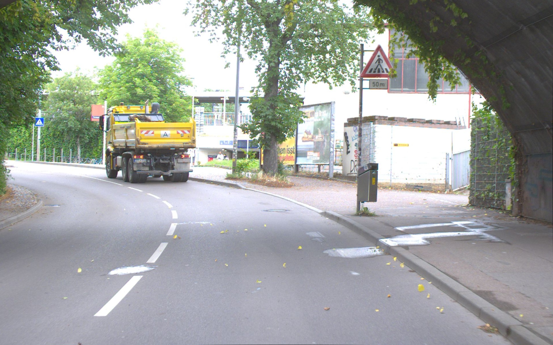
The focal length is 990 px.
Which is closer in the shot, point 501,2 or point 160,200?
point 501,2

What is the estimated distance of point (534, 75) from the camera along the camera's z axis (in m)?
17.2

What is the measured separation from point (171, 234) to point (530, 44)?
7.49 metres

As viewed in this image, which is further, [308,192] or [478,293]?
[308,192]

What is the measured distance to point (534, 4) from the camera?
14.3 metres

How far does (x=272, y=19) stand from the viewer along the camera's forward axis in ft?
121

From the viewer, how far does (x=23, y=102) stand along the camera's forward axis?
31.6 metres

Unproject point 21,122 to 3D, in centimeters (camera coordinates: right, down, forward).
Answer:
(-811, -147, 3158)

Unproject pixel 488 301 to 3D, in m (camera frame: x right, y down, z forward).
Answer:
(2.10, 1.29, 9.68)

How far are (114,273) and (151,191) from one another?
76.5ft

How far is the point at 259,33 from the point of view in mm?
39514

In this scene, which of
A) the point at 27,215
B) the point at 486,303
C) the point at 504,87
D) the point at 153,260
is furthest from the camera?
the point at 27,215

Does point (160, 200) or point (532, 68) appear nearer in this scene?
point (532, 68)

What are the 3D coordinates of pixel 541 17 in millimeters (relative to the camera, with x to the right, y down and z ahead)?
(3927, -2213, 14540)

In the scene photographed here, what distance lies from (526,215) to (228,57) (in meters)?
20.9

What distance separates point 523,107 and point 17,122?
1777 cm

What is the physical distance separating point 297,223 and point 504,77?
17.8ft

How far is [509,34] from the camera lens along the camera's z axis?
1653 centimetres

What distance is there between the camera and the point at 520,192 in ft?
72.1

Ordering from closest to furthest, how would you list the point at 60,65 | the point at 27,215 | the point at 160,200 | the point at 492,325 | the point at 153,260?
1. the point at 492,325
2. the point at 153,260
3. the point at 27,215
4. the point at 160,200
5. the point at 60,65

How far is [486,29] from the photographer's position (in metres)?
17.3

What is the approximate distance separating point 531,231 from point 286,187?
63.1 ft

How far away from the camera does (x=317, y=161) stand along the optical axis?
43813 millimetres
